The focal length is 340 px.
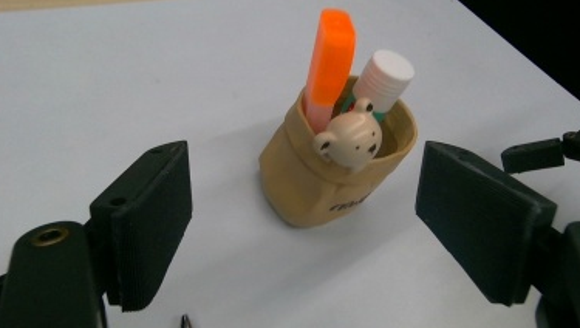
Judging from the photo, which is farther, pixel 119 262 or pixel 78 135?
pixel 78 135

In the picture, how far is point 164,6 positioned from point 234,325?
11.72 inches

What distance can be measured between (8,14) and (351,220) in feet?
1.07

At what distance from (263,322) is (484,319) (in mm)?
153

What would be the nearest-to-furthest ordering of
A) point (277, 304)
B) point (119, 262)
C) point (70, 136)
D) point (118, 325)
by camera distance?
1. point (119, 262)
2. point (118, 325)
3. point (277, 304)
4. point (70, 136)

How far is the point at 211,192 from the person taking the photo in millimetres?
230

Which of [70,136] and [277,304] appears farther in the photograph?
[70,136]

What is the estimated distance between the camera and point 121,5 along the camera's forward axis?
31.3 centimetres

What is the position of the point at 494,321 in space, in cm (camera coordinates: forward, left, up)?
(23.2, -13.9, -10.7)

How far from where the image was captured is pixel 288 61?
328 mm

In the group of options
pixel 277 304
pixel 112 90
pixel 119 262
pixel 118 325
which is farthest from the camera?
pixel 112 90

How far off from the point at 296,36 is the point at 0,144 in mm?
270

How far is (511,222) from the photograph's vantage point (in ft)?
0.25

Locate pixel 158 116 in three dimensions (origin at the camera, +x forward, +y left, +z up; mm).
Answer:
(253, 100, 36)

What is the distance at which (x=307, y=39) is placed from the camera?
356 millimetres

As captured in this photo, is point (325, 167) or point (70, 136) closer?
point (325, 167)

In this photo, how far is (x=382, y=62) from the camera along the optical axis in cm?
18.0

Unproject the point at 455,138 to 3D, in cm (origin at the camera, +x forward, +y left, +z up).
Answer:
(32.9, -16.1, 2.5)

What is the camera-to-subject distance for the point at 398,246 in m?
0.24

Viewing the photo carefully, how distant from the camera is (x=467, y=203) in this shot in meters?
0.09

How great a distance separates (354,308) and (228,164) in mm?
129

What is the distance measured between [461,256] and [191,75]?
25.6cm

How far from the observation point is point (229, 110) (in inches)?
10.79
